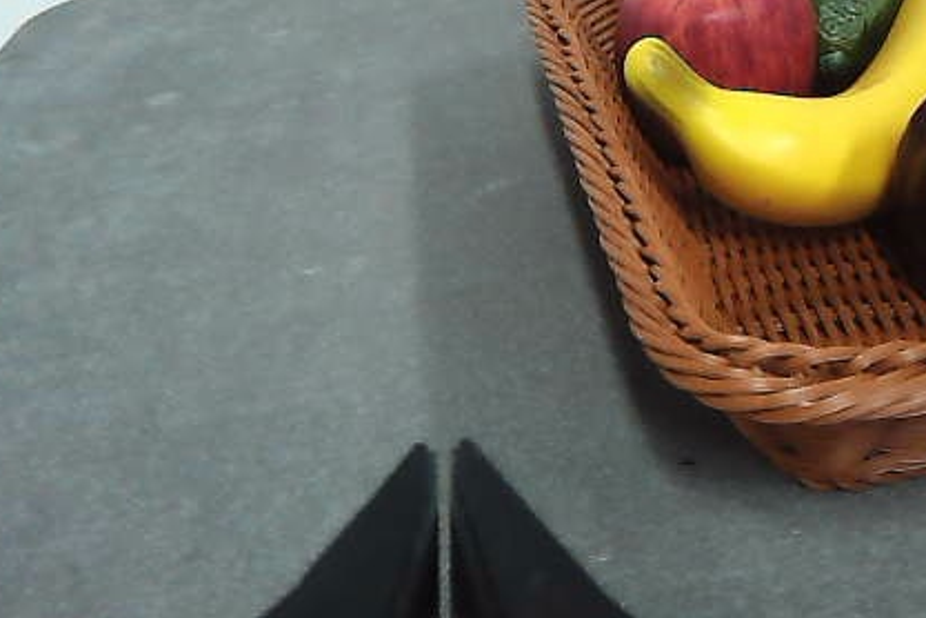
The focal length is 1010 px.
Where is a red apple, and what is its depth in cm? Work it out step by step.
Position in the image: (727, 1)
Edge pixels: (622, 1), (817, 23)
Apparent size = sqrt((817 - 622)^2 + (23 - 1)^2) = 196 px
True size ≈ 6.5 cm
Distance from the camera = focal length * true size / apparent size = 1010 * 6.5 / 196 = 33.5 cm
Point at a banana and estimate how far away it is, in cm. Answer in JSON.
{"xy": [791, 161], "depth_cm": 29.4}
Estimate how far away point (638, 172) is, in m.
0.29
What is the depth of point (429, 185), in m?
0.41
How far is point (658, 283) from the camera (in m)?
0.23
